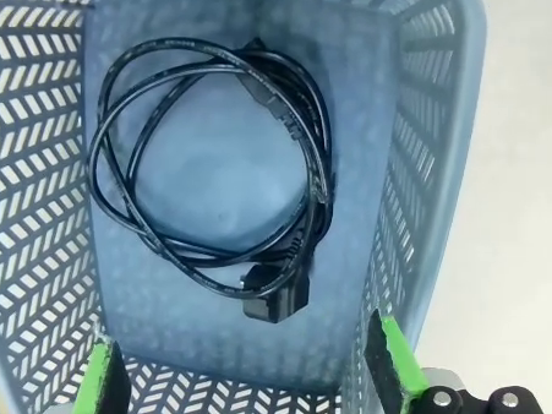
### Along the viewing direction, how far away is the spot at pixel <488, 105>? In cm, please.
That's 23.7 centimetres.

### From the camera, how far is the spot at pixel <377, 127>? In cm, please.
That's 25.2 centimetres.

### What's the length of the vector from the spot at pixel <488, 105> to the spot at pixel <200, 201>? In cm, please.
About 19.2 centimetres apart.

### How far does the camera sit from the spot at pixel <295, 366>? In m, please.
0.323 metres, roughly.

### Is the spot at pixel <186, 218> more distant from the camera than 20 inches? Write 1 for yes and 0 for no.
0

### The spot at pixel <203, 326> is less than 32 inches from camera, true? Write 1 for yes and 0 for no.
1

